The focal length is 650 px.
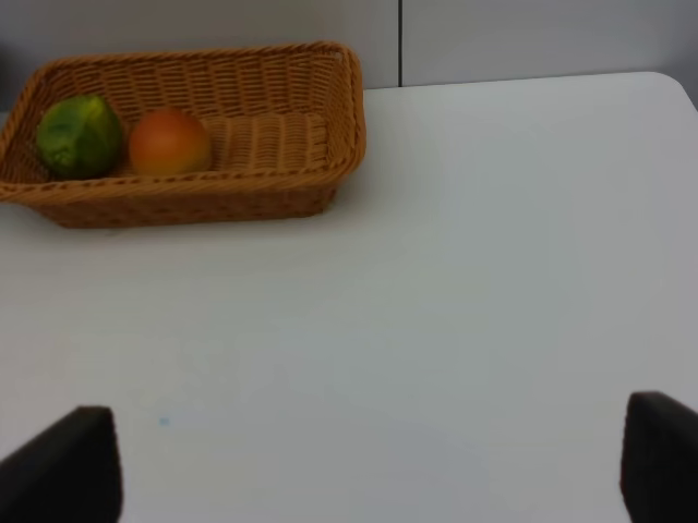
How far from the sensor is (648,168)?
1.831 ft

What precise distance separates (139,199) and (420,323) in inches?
9.09

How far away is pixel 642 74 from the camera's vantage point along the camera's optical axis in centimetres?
65.4

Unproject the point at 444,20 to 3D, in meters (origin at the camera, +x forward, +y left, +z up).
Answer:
(0.612, -0.090, 0.228)

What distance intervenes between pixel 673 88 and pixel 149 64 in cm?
49.2

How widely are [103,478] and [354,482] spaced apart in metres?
0.292

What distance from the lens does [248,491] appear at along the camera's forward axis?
38.8 centimetres

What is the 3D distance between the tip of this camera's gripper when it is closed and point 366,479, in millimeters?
284

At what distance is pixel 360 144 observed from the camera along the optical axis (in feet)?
1.665

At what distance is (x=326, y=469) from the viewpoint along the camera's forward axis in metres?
0.394

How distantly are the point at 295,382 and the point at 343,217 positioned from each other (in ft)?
0.533

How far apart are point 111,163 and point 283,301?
206mm

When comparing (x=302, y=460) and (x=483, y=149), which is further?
(x=483, y=149)

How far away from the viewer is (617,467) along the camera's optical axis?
0.382 meters

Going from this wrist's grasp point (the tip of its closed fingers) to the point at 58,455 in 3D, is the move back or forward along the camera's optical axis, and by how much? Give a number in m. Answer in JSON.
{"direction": "back", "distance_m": 0.022}

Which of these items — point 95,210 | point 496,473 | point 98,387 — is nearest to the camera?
point 496,473

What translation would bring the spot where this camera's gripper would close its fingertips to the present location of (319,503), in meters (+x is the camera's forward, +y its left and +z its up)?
(0.260, 0.021, -0.106)

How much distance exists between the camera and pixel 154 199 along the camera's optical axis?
1.647 feet

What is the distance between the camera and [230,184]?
1.574 feet

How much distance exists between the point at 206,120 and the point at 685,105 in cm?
44.9

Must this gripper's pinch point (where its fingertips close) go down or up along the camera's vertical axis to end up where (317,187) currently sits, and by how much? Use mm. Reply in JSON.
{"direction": "up", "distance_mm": 89}

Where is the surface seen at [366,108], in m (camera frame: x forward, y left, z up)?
(0.648, -0.020, 0.155)

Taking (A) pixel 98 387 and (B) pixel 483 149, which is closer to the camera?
(A) pixel 98 387

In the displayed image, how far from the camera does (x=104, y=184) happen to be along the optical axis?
1.607 feet

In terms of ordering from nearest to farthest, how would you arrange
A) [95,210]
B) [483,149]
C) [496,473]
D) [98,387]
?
1. [496,473]
2. [98,387]
3. [95,210]
4. [483,149]

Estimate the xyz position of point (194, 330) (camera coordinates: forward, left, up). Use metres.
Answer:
(0.473, 0.109, -0.046)

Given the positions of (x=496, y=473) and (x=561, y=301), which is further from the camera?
(x=561, y=301)
